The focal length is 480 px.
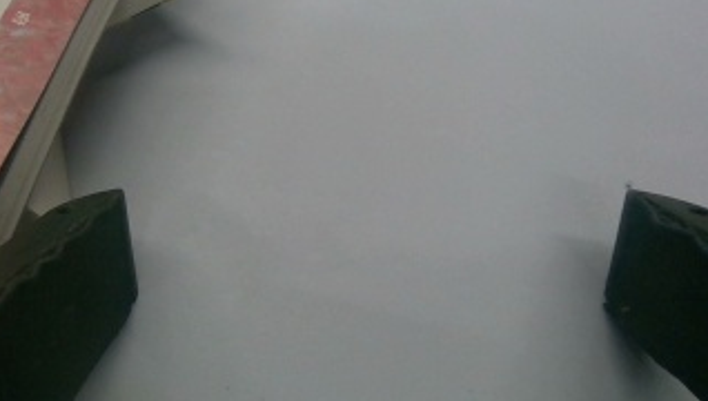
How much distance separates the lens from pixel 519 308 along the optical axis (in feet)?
0.33

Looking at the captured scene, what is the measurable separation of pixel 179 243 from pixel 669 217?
0.09 meters

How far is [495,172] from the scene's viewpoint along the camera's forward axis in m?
0.11

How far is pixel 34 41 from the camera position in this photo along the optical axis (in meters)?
0.08

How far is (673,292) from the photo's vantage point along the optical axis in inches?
2.98

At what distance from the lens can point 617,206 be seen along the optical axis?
0.361 feet

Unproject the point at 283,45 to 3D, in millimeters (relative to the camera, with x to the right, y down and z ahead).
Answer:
(-18, -40, 122)

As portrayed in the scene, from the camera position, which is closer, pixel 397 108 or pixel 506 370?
pixel 506 370

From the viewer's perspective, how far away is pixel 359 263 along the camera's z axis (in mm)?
100

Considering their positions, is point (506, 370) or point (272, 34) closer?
point (506, 370)

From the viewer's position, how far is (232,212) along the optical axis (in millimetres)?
103

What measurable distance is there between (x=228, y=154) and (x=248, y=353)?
0.04 meters

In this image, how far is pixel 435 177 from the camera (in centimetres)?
11.0

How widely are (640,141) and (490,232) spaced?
0.04m

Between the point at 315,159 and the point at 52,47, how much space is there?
56mm

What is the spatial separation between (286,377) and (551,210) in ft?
0.22

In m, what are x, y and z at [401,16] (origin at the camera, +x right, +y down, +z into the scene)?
(0.013, -0.049, 0.128)

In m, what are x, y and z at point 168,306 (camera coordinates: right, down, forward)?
(-0.037, 0.021, 0.094)

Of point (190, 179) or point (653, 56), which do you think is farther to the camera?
point (653, 56)

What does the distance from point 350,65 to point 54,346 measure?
0.290ft

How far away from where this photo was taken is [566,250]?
4.12 inches
